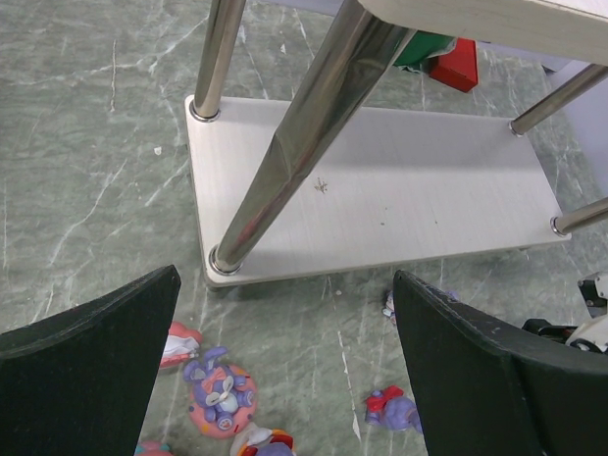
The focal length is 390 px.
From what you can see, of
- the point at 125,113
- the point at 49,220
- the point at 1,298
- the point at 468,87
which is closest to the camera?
the point at 1,298

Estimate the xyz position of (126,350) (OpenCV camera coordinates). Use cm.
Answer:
(-5.0, 3.5, 10.7)

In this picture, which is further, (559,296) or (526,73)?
(526,73)

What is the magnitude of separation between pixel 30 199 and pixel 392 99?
1.627ft

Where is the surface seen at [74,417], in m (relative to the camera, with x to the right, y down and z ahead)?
(-0.051, 0.042, 0.082)

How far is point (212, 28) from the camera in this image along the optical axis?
0.978ft

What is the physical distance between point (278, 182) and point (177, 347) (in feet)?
0.599

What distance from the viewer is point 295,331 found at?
0.405 m

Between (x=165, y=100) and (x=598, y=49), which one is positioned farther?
(x=165, y=100)

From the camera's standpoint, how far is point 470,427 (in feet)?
0.264

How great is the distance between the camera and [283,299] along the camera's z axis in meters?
0.414

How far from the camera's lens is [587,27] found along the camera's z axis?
0.117 metres

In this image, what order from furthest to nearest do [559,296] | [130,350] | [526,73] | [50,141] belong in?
1. [526,73]
2. [559,296]
3. [50,141]
4. [130,350]

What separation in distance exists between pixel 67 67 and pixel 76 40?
4.1 centimetres

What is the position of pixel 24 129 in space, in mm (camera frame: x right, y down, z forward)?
(-282, -99, 379)

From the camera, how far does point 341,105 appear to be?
146 millimetres

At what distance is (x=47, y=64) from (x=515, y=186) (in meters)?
0.594

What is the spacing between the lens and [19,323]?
0.320m

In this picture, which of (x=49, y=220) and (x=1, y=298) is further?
(x=49, y=220)

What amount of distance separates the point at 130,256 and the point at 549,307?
0.565 metres

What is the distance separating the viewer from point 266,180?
0.688 feet

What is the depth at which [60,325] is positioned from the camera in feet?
0.288

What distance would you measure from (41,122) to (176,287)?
13.80 inches
